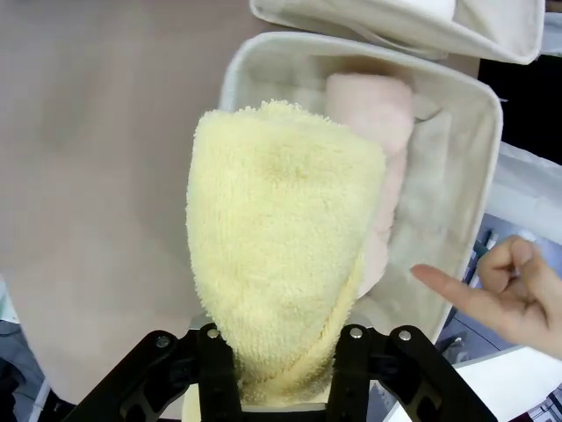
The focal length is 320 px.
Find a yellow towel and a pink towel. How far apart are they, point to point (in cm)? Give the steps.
Yellow towel: at (281, 246), depth: about 10.0 cm
Pink towel: at (378, 120), depth: about 23.0 cm
Offset in the image plane: about 11.2 cm
Depth offset = 23.0 - 10.0 = 13.0 cm
Distance = sqrt(offset in the image plane^2 + depth offset^2) = sqrt(11.2^2 + 13.0^2) = 17.2 cm
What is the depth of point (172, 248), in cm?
33.5
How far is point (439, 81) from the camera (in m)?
0.210
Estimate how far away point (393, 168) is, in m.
0.256
